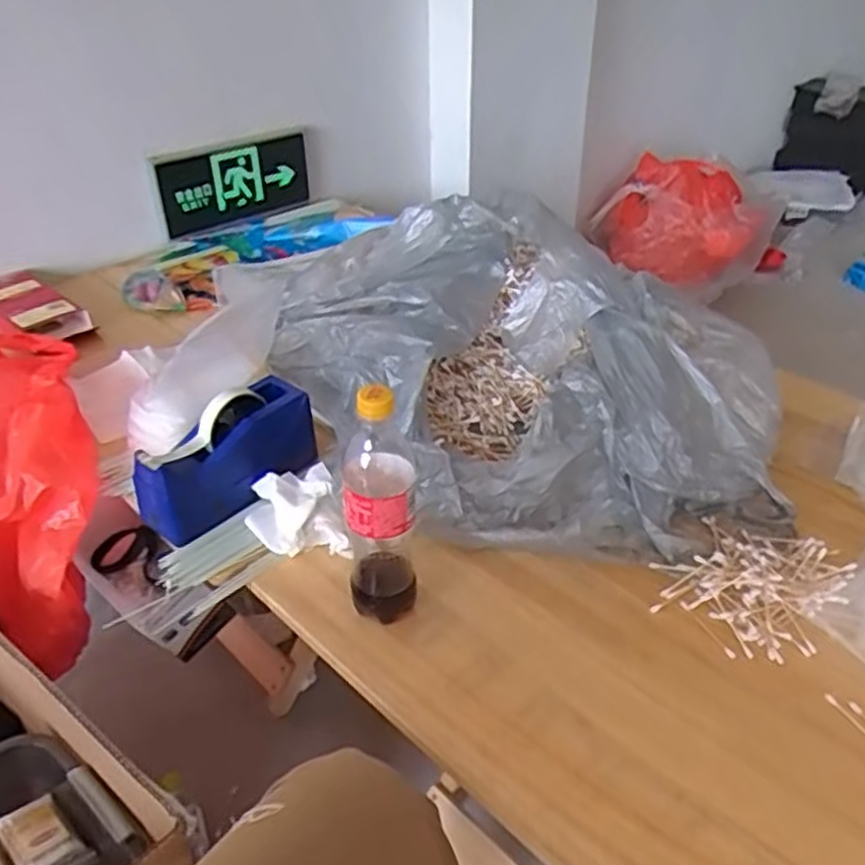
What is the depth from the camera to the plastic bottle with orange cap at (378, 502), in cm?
69.1
